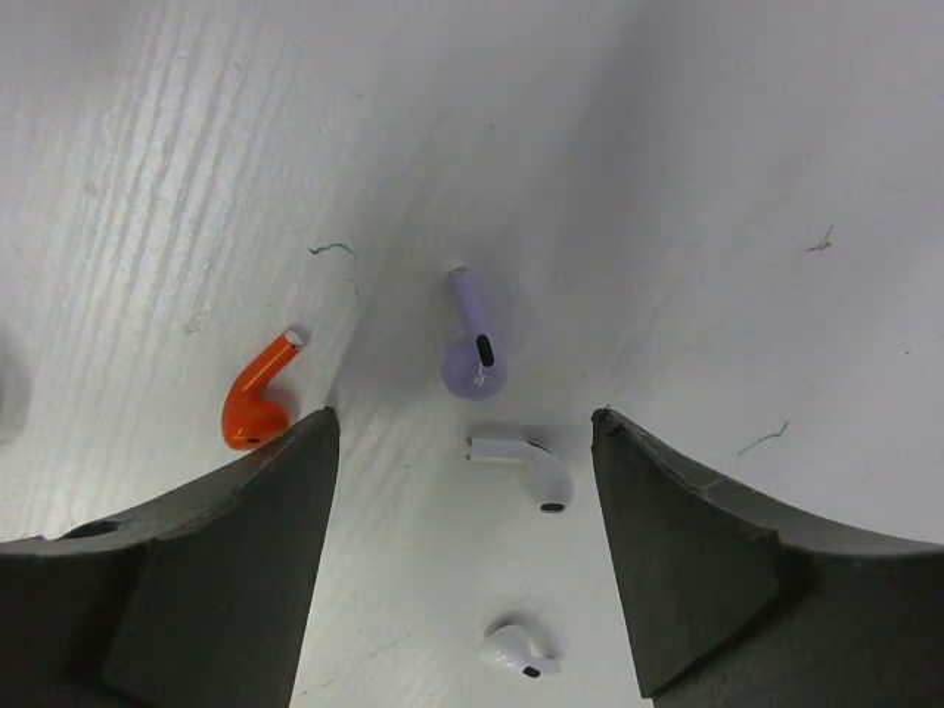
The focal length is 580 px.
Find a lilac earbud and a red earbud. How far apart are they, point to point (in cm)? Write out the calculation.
Lilac earbud: at (474, 369), depth ≈ 13.9 cm
Red earbud: at (254, 419), depth ≈ 14.2 cm
Gap across the image ≈ 5.6 cm
Depth gap = 14.2 - 13.9 = 0.3 cm
Distance = √(gap across the image² + depth gap²) = √(5.6² + 0.3²) = 5.6 cm
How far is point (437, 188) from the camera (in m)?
0.13
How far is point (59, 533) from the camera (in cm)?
15.6
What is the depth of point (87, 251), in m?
0.13
